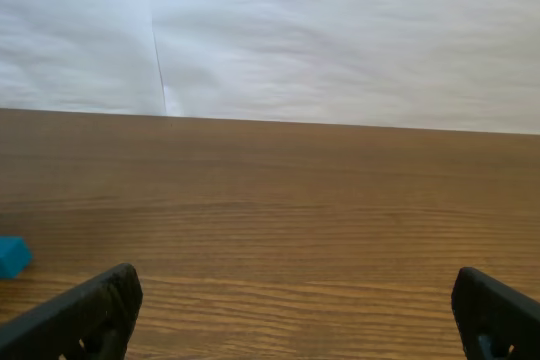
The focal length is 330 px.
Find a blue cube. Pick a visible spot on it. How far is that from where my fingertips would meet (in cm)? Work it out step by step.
Where the fingertips would meet: pixel (295, 284), depth ≈ 9.9 cm
Blue cube: pixel (4, 256), depth ≈ 28.9 cm
Ahead = object depth - fingertip depth = 28.9 - 9.9 = 19.0 cm
Right of the fingertips ≈ -25.8 cm
Down from the fingertips ≈ 3.5 cm
Distance = √(ahead² + right² + down²) = √(19.0² + (-25.8)² + 3.5²) = 32.2 cm
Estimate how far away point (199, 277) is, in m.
0.314
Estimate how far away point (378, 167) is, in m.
0.513
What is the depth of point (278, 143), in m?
0.566
